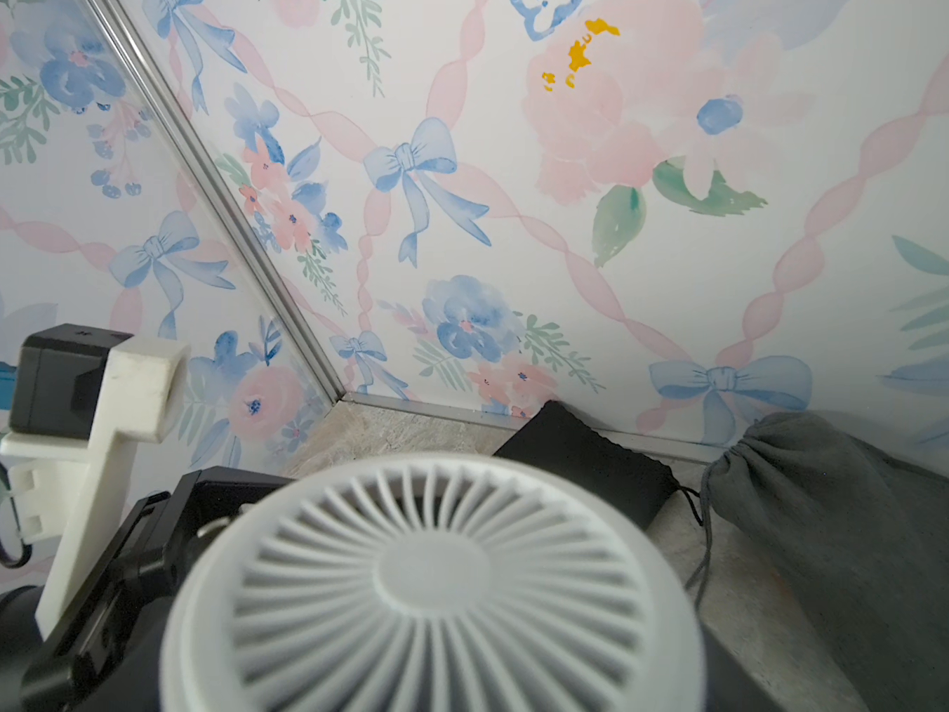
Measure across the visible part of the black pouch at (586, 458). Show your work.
Actual size ≈ 18.7 cm
Opposite edges: (523, 427), (666, 498)
Size in the image = √((666 − 523)² + (498 − 427)²) = 160 px
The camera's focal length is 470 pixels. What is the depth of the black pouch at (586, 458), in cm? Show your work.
Distance from the camera = focal length × actual size / size in the image = 470 × 18.7 / 160 = 54.9 cm
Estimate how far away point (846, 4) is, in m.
0.28
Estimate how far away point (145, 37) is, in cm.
72.4
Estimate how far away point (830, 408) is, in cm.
40.9
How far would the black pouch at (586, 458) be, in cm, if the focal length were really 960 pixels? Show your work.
Distance from the camera = focal length × actual size / size in the image = 960 × 18.7 / 160 = 112.2 cm
